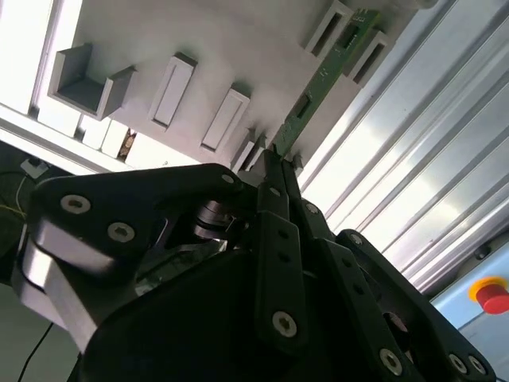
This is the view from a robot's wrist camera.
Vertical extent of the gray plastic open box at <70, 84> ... 0.037 m
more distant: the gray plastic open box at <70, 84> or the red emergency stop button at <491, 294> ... the red emergency stop button
